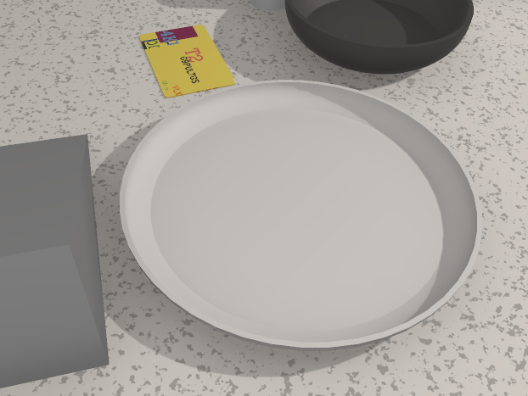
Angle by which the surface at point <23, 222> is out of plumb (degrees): 62
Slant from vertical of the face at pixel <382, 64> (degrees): 20
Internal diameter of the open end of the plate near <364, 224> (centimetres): 19.8
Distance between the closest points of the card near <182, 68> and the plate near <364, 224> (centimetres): 2.6
